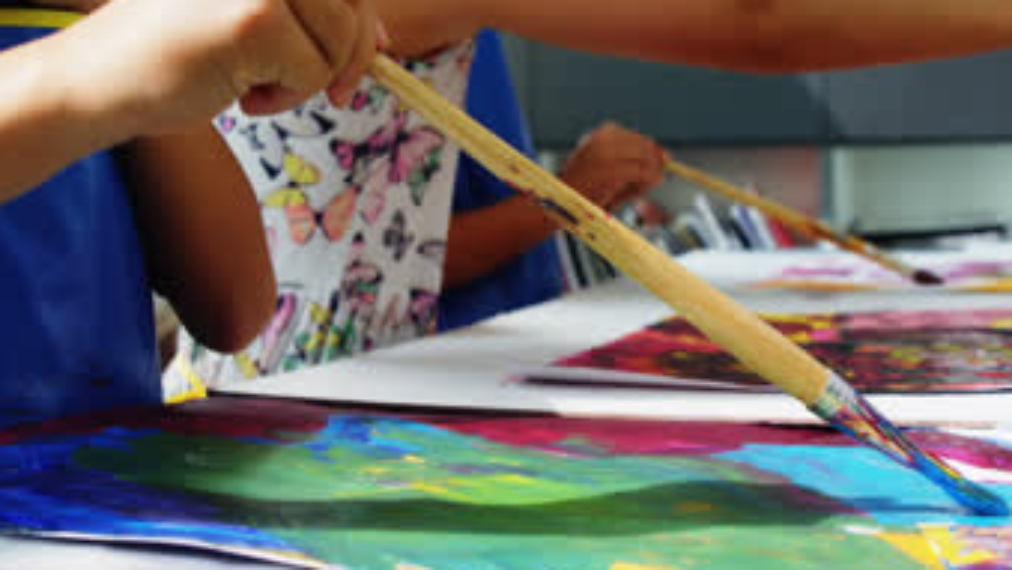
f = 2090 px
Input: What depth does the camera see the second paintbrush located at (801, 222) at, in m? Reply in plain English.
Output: The range from the camera to the second paintbrush located at (801, 222) is 1.446 metres.
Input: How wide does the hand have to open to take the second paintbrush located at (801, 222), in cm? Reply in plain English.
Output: The physical width of the second paintbrush located at (801, 222) comes out to 1.2 centimetres.
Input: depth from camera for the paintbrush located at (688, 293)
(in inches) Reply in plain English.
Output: The distance from the camera to the paintbrush located at (688, 293) is 28.1 inches.
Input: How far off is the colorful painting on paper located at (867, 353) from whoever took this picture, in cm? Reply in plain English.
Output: The colorful painting on paper located at (867, 353) has a depth from the camera of 98.8 centimetres.
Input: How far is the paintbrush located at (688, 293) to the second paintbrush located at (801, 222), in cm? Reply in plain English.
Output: The vector from the paintbrush located at (688, 293) to the second paintbrush located at (801, 222) has a length of 74.7 centimetres.
